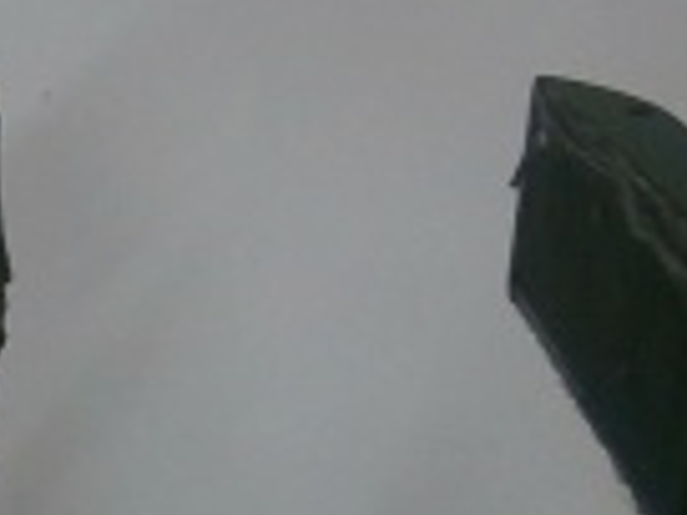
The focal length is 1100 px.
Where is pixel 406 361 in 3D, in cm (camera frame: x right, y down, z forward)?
(1.0, 1.7, 19.3)

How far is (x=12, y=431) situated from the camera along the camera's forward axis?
6.40 inches

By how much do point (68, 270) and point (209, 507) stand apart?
1.72 inches

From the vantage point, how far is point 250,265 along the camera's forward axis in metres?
0.188

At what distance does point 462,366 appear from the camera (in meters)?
0.197

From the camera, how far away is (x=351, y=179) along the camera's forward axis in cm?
20.3

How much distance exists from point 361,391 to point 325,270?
2.2cm

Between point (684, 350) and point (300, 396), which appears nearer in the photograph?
point (684, 350)

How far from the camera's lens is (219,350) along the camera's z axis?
0.181m

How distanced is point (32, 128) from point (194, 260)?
0.036 metres

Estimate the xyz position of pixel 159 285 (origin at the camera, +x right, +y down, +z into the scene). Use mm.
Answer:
(-31, 5, 181)

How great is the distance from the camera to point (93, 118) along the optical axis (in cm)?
18.7

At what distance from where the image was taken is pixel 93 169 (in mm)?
184

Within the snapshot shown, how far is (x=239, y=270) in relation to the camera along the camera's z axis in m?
0.187

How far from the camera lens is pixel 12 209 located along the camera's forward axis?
175 mm

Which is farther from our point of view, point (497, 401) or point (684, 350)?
point (497, 401)

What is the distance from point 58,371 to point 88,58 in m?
0.058

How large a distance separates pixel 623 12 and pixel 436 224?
0.249 ft

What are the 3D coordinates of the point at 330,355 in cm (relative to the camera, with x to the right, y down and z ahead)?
(-0.3, 1.6, 18.8)
